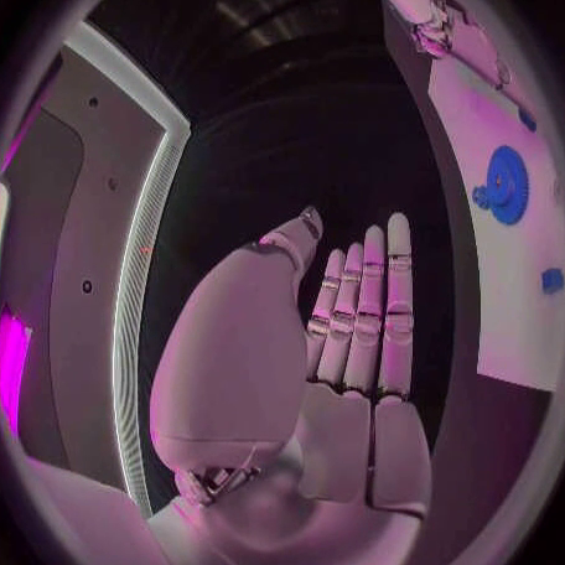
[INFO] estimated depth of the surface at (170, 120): 989 mm.
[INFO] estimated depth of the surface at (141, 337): 944 mm.
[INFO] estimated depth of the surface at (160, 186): 1017 mm.
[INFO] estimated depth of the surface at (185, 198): 898 mm.
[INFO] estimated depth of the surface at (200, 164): 900 mm.
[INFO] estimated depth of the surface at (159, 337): 813 mm.
